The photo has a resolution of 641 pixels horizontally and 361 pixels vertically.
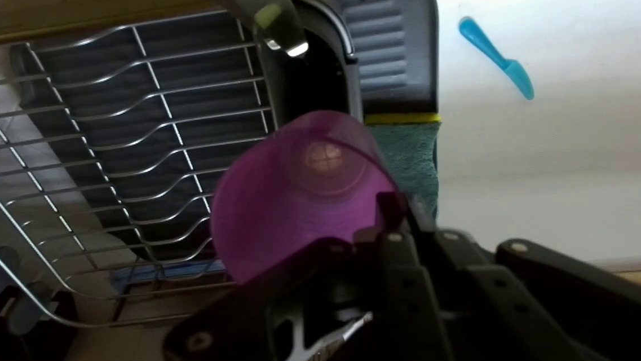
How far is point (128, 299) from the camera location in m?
0.51

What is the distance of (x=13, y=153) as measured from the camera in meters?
0.41

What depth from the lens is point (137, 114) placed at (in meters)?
0.39

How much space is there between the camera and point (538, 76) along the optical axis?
0.61 m

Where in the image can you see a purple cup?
[290, 198]

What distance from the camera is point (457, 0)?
0.54 m

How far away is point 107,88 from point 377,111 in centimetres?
24.8

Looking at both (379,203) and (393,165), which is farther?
(393,165)

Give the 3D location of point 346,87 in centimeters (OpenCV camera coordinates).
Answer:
(1.7, -6.0, 26.4)

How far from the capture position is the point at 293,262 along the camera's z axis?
114 millimetres

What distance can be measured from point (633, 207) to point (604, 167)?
0.327 ft

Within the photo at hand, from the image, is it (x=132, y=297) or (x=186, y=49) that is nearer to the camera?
(x=186, y=49)

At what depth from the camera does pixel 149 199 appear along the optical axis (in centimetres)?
44.6

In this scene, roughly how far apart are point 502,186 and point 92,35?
65.6 centimetres

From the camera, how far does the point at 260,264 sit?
0.619ft

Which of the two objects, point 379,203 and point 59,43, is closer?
point 379,203

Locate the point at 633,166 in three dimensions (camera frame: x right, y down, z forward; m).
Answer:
(0.536, -0.024, 0.708)

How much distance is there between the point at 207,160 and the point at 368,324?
14.09 inches
